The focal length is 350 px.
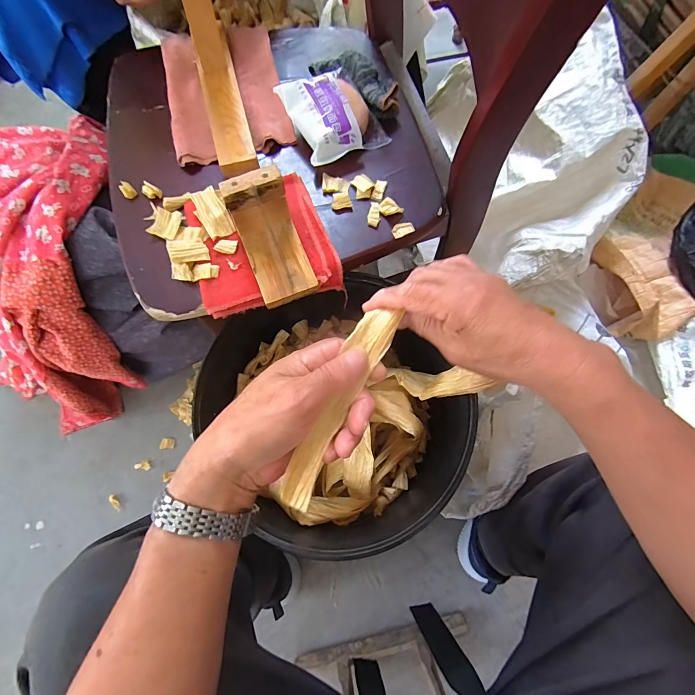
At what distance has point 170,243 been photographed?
39.5cm

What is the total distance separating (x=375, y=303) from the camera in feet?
0.934

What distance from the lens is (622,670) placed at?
0.283 meters

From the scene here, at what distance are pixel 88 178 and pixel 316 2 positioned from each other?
46.2 centimetres

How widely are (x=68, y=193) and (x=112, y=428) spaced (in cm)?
48.2

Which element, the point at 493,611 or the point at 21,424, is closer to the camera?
the point at 493,611

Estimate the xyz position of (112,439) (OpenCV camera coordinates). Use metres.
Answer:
(-0.507, 0.198, 0.762)

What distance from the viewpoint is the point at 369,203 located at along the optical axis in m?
0.432

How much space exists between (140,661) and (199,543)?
6.1cm

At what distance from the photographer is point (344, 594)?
67.8 cm

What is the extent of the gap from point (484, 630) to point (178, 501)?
71.1 centimetres

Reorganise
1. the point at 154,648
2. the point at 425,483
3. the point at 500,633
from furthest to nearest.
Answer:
the point at 500,633 → the point at 425,483 → the point at 154,648

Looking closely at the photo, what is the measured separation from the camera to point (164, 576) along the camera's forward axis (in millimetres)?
212

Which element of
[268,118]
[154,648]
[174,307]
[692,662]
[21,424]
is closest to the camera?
[154,648]

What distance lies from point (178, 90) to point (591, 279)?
873mm

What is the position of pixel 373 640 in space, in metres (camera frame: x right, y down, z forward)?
(0.047, 0.530, 0.639)

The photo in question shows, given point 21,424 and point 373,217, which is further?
point 21,424

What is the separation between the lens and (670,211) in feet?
2.679

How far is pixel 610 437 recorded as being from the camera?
0.238m

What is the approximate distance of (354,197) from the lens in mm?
435

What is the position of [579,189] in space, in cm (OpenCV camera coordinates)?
(46.8, -31.9, 71.3)

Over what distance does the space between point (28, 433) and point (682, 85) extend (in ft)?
4.967

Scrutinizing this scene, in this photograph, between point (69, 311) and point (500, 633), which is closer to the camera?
point (69, 311)
